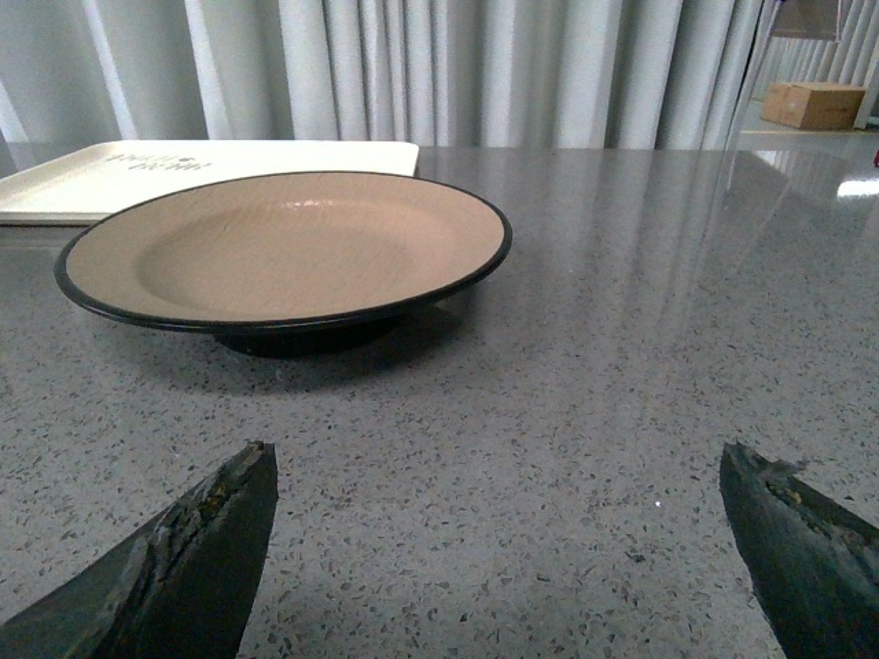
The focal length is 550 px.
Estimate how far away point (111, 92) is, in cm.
68.2
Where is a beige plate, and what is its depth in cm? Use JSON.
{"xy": [289, 246], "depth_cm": 34.1}
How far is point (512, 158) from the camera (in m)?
0.65
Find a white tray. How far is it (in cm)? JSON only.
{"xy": [83, 187], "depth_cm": 54.5}
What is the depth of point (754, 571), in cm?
9.0
